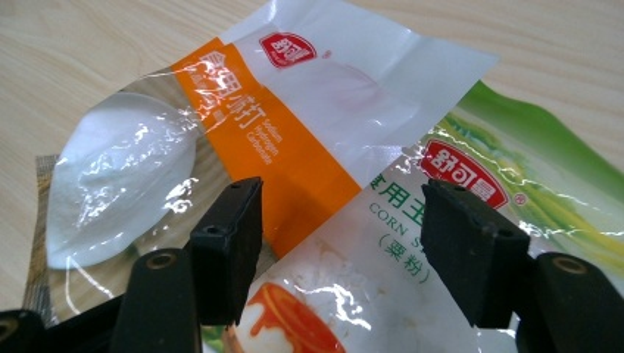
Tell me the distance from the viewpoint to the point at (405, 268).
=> 0.117 m
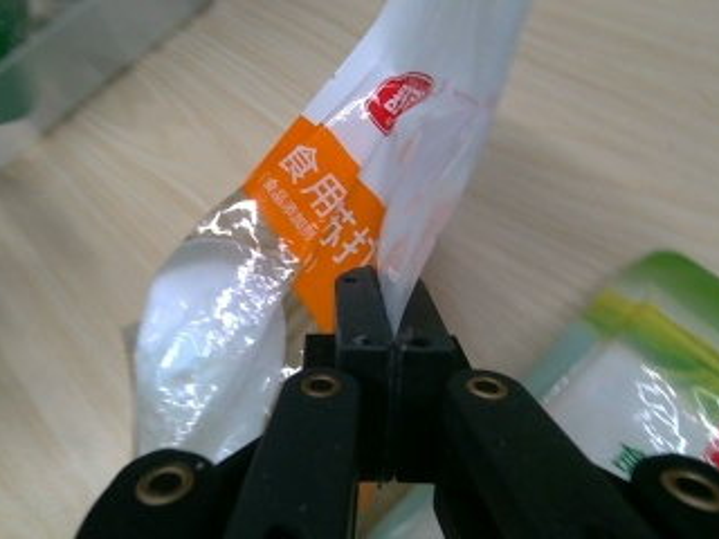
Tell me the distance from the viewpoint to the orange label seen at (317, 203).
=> 0.158 m
